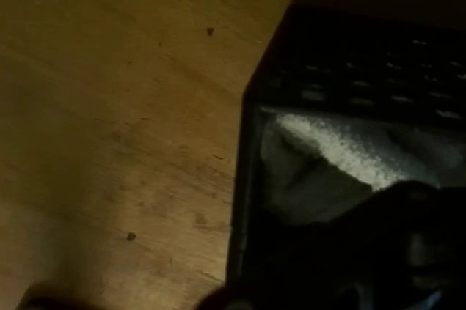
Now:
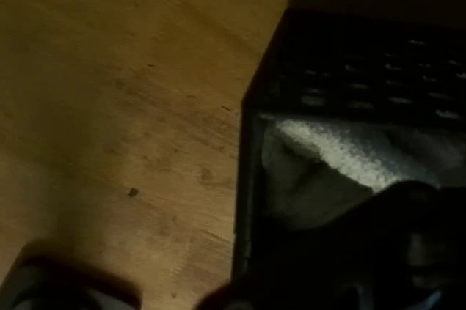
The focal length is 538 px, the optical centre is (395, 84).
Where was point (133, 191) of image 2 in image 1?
[131, 235]
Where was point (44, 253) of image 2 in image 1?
[47, 295]
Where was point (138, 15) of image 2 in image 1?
[131, 72]
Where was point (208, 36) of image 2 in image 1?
[199, 90]
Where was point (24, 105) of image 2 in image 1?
[25, 157]
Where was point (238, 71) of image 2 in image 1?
[229, 122]
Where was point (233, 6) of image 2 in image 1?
[222, 62]
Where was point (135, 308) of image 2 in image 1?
out of view
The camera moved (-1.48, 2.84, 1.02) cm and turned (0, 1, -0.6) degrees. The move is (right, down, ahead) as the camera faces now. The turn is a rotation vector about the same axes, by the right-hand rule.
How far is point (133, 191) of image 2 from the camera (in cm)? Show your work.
In image 1: (131, 235)
Lens distortion: small
Corrected for the turn = (131, 235) rotated by (0, -1, 0.6) degrees = (118, 233)
Disparity in y = 233 - 191 = 42 px
Pixels from centre = 233 - 84 = 149 px
Depth = (focal length * move down - pixels from centre * move ahead) / disparity = (538 * 2.84 - 149 * 1.02) / 42 = (1527.92 - 151.98) / 42 = 1375.94 / 42 = 32.8 cm
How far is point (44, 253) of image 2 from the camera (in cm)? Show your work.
In image 1: (47, 295)
Lens distortion: small
Corrected for the turn = (47, 295) rotated by (0, -1, 0.6) degrees = (31, 294)
Disparity in y = 294 - 253 = 41 px
Pixels from centre = 294 - 84 = 210 px
Depth = (focal length * move down - pixels from centre * move ahead) / disparity = (538 * 2.84 - 210 * 1.02) / 41 = (1527.92 - 214.2) / 41 = 1313.72 / 41 = 32.0 cm
